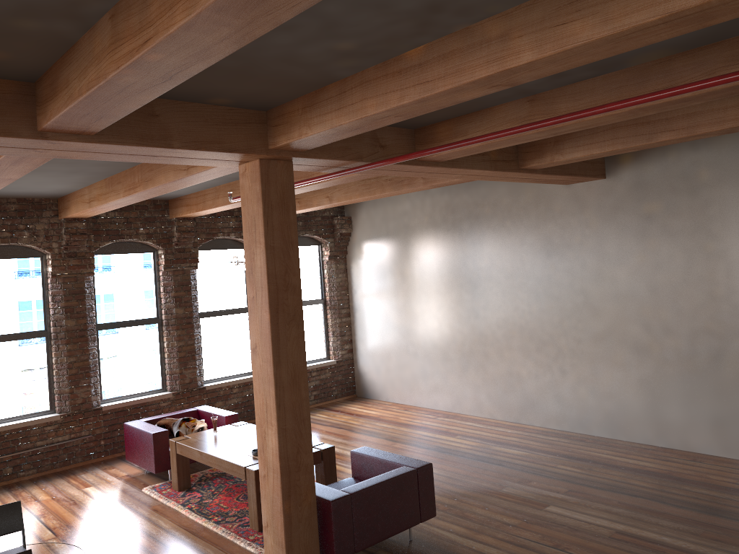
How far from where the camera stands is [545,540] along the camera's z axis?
5.05 m

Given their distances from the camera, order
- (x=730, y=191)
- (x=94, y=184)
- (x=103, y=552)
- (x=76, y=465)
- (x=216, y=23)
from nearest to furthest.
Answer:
(x=216, y=23) → (x=103, y=552) → (x=730, y=191) → (x=94, y=184) → (x=76, y=465)

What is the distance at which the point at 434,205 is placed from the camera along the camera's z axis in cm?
959

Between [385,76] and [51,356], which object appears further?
[51,356]

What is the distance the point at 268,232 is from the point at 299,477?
5.78 feet

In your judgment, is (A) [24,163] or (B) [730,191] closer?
(A) [24,163]

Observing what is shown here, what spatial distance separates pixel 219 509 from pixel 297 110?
13.4 ft

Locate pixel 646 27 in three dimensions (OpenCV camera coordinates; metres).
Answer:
(1.08, -0.86, 2.49)

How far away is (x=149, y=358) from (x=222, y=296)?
143 centimetres

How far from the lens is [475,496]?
6.08 meters

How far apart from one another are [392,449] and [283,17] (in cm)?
655

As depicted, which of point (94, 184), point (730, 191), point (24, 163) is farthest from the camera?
point (94, 184)

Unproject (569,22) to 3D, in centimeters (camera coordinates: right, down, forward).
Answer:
(84, -95, 268)

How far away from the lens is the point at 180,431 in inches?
291

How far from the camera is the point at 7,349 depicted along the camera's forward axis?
7784mm

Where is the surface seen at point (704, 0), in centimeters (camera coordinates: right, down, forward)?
(120, -88, 228)

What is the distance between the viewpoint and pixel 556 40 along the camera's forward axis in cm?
273

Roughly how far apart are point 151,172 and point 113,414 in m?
4.04

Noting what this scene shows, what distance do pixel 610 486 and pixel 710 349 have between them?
1.89 meters

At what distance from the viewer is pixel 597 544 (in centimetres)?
493

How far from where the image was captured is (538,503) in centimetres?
582

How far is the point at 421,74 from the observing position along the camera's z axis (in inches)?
131

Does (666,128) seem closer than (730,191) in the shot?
Yes
